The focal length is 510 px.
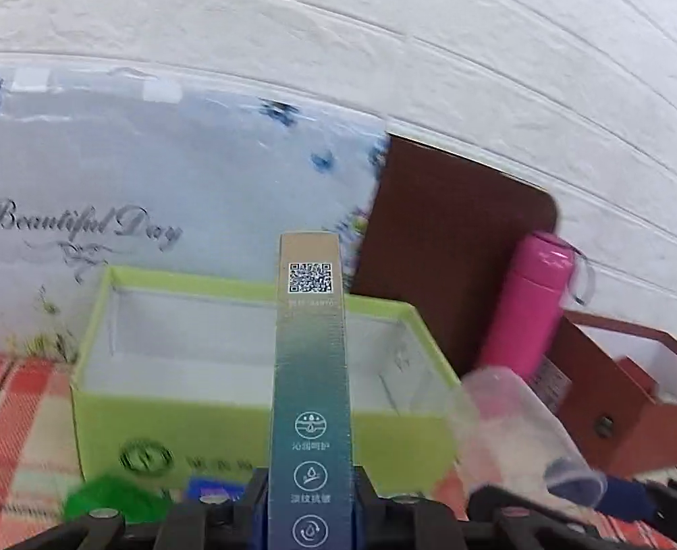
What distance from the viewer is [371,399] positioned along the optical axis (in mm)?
470

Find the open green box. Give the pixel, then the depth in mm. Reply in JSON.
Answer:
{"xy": [176, 413], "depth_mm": 278}

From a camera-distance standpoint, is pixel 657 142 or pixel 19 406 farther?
pixel 657 142

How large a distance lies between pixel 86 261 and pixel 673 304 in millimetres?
764

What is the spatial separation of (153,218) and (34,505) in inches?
9.38

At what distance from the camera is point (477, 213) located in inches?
18.34

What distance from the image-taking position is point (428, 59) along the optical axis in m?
0.414

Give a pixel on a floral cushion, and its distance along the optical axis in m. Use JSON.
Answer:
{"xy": [48, 204], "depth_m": 0.358}

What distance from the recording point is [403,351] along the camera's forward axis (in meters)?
0.463

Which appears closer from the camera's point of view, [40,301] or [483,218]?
[40,301]

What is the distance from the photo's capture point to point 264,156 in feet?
1.288

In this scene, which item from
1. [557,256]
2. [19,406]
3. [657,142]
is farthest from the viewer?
[657,142]

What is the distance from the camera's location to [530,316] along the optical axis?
46.4cm

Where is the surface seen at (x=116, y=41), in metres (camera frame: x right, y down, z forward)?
(-0.170, -0.193, 0.342)

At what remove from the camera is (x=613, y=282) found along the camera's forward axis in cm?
58.5

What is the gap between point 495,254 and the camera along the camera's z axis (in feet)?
1.610

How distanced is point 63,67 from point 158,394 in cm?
28.5

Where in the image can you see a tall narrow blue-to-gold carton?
(311, 413)

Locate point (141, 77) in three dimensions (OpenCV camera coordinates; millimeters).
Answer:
(-150, -160, 351)

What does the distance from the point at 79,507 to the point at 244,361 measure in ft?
0.779
